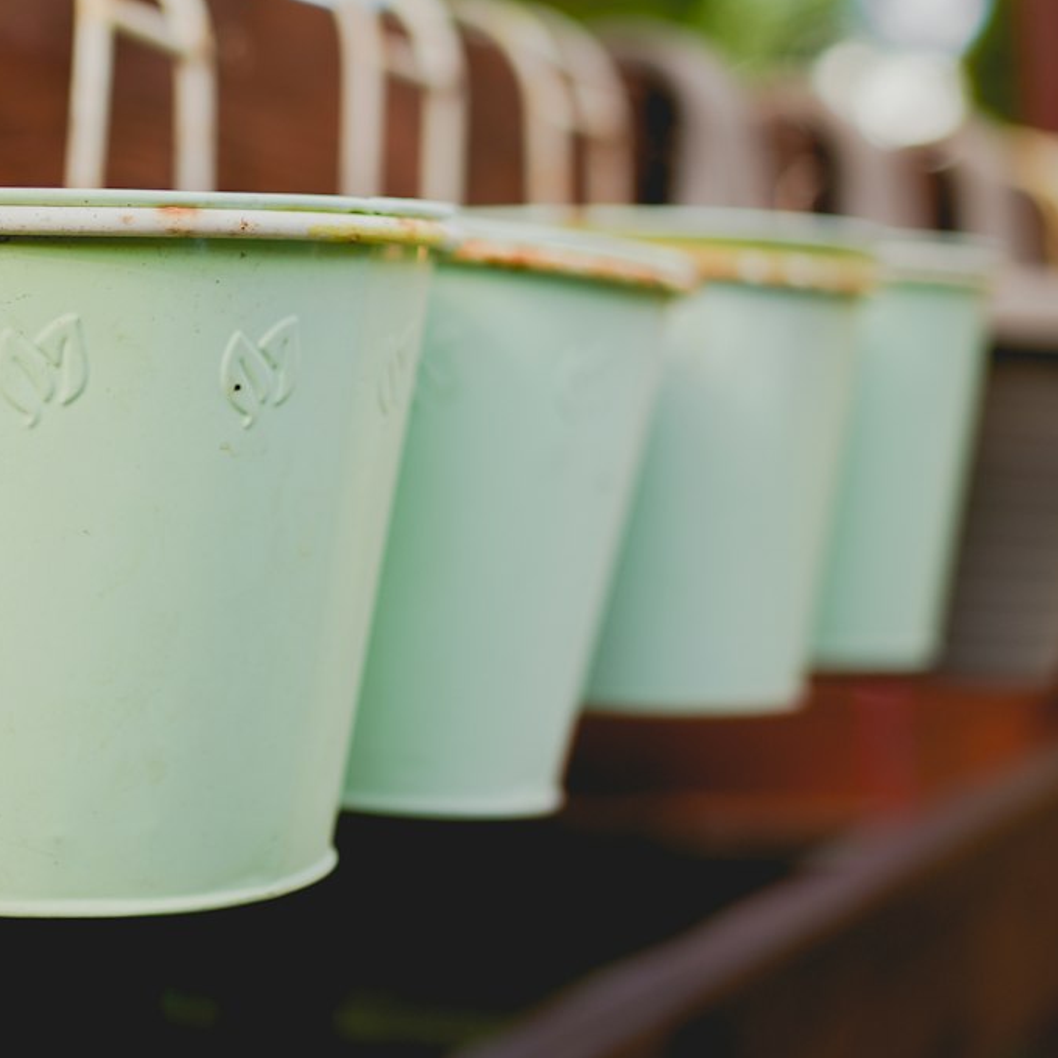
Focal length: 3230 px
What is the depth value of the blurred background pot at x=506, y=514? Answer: 81.5 centimetres.
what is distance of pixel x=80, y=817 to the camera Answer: 70.7 centimetres.
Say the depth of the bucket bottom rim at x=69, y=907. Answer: 71.2 centimetres.
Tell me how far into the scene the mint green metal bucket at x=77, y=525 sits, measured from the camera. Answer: 68.8 centimetres.
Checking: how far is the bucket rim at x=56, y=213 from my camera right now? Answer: 66.1 centimetres.
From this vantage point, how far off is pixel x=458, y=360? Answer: 80.3 centimetres.
